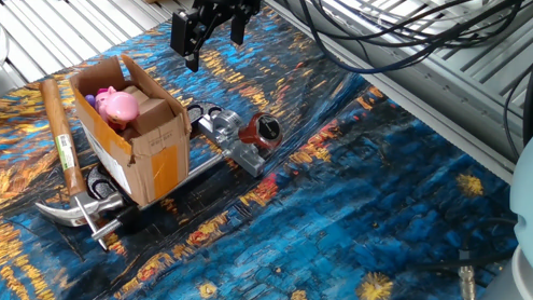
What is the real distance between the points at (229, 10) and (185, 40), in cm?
8.1
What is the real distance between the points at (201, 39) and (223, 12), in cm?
4.6
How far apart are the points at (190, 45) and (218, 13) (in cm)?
5.7
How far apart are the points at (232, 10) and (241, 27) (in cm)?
6.3
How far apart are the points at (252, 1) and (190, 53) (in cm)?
12.0
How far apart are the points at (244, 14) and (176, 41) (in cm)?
10.9
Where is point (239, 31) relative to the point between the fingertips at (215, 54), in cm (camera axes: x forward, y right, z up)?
-0.3, 3.5, 3.3
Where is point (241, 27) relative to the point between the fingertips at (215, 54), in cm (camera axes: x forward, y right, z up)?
-1.2, 3.8, 3.7
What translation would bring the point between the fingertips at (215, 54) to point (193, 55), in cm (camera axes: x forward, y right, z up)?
-4.7, -3.3, -1.1
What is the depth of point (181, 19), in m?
0.641
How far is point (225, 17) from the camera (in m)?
0.688
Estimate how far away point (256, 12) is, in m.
0.728
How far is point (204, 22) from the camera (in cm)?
66.6
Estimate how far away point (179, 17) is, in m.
0.642
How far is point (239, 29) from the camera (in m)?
0.740
